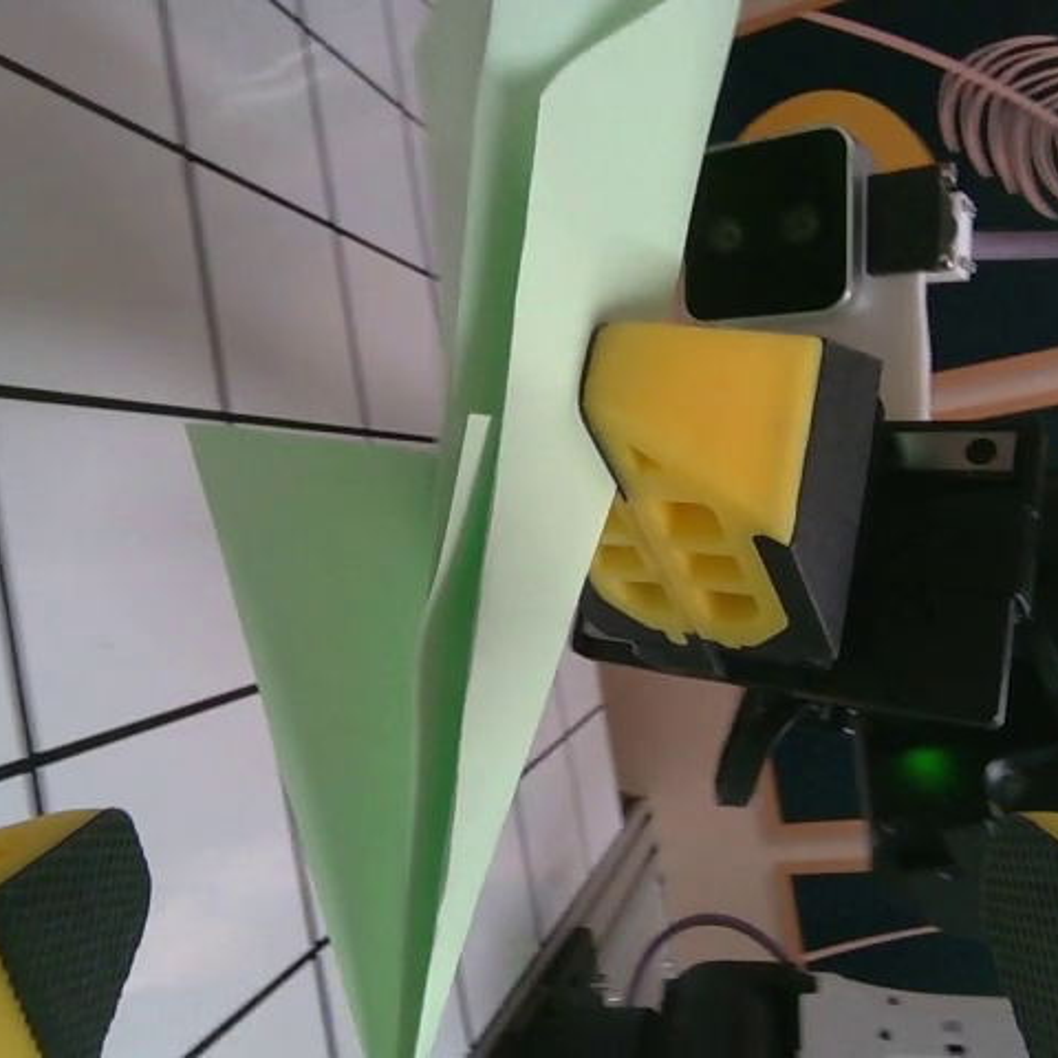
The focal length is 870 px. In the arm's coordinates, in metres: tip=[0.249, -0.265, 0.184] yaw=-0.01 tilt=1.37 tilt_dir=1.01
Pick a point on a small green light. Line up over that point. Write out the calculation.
Small green light: pixel (926, 768)
Going straight down, the gripper lands: left of the picture
Offset right in the picture ≈ 0.188 m
Offset up in the picture ≈ 0.052 m
Picture right, in the arm's axes = (cos(yaw), sin(yaw)) = (cos(-0.01), sin(-0.01)) = (1.000, -0.010)
Picture up, in the arm's axes = (-sin(yaw), cos(yaw)) = (0.010, 1.000)
Move = offset right × picture right + offset up × picture up = 0.188 × (1.000, -0.010) + 0.052 × (0.010, 1.000) = (0.189, 0.050) m
Target = tip + move = (0.249, -0.265) + (0.189, 0.050) = (0.438, -0.215) m
Length of the move = √(0.189² + 0.050²) = 0.196 m
Already lined up (within 0.02 m)? 0.196 ≥ 0.02, so no
